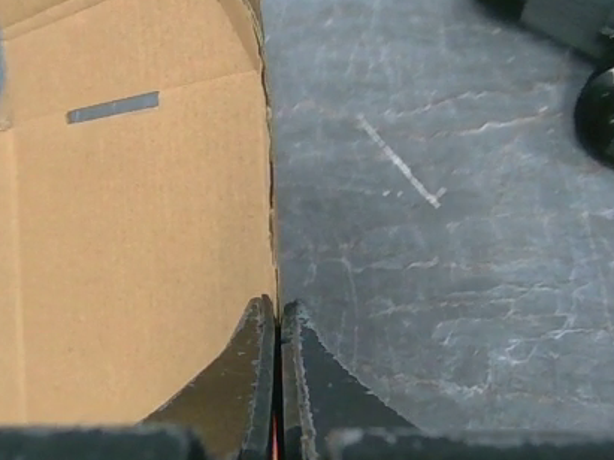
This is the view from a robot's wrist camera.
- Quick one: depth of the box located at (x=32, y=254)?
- 0.221 m
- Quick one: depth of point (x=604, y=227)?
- 0.331 m
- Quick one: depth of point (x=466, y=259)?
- 0.324 m
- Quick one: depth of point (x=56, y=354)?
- 0.214 m
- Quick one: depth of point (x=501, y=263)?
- 0.323 m
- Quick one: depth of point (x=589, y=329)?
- 0.309 m
